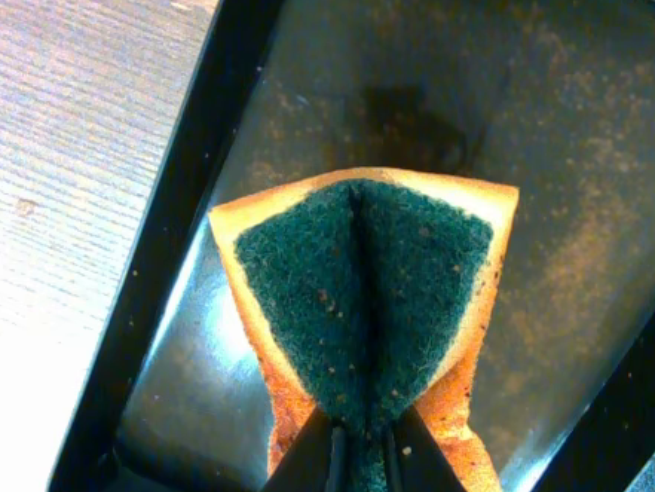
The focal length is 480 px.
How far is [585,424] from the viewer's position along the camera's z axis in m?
0.193

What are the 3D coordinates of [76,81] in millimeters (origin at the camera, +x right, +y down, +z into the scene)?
(-92, -61, 184)

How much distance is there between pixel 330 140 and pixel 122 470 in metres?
0.173

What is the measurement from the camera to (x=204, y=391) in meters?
0.210

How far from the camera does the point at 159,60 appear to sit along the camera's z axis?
178 millimetres

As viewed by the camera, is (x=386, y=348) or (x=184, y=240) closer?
(x=386, y=348)

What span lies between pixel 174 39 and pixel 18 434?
189 millimetres

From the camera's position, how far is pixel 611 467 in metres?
0.174

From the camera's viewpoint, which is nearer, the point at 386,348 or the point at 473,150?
the point at 386,348

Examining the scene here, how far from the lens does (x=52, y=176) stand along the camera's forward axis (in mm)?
194

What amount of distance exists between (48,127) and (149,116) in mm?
40

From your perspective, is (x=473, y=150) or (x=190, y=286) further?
(x=190, y=286)

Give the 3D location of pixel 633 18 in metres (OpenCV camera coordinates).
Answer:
(0.104, -0.077, 0.155)

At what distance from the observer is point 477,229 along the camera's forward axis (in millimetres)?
85

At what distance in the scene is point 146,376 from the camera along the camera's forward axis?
0.694 feet

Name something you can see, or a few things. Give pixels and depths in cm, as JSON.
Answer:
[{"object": "rectangular black tray", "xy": [597, 174], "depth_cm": 17.0}, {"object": "folded sponge", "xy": [363, 298], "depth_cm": 8.6}]

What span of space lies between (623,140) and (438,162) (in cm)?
6.7

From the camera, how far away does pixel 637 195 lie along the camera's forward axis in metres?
0.170
